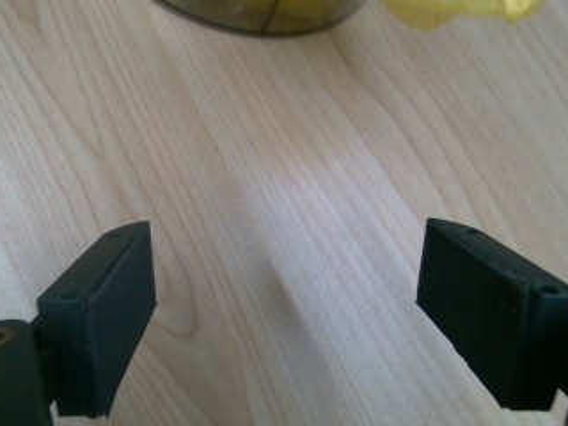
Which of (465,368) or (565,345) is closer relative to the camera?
(565,345)

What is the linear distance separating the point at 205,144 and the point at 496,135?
0.137m

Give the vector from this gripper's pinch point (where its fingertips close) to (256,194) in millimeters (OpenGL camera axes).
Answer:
(-10, 13, -28)

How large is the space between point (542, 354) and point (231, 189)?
0.324 ft

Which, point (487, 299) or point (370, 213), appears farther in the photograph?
point (370, 213)

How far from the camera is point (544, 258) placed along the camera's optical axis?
0.589 ft

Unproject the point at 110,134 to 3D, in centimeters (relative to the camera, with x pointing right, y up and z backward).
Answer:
(-5.9, 2.7, -12.8)

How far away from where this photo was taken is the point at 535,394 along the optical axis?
0.071 m

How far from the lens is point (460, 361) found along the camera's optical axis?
0.504ft

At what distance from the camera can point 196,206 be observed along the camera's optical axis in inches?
5.19

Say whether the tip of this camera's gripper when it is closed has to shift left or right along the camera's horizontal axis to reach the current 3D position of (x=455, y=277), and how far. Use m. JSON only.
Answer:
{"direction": "right", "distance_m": 0.037}

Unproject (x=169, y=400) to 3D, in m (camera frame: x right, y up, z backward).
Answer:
(-0.035, -0.058, -0.116)

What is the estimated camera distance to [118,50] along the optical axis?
135mm

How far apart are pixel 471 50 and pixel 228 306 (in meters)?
0.170

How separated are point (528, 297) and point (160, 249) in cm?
10.0

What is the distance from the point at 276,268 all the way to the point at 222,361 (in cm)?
3.5

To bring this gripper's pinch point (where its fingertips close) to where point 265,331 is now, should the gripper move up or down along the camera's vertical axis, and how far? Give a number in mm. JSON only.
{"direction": "down", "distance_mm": 34}

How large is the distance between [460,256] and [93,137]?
115 millimetres

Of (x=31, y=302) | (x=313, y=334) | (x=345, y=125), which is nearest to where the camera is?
(x=31, y=302)

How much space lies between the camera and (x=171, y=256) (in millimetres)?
125

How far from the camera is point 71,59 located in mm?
129

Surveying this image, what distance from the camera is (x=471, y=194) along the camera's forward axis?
17.4 cm

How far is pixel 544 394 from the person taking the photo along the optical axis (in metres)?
0.071

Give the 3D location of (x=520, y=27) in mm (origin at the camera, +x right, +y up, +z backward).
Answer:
(124, 98, -212)

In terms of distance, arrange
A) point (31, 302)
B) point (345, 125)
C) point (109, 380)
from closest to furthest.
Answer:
point (109, 380), point (31, 302), point (345, 125)

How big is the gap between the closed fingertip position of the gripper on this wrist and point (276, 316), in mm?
36

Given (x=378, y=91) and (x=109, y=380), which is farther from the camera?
(x=378, y=91)
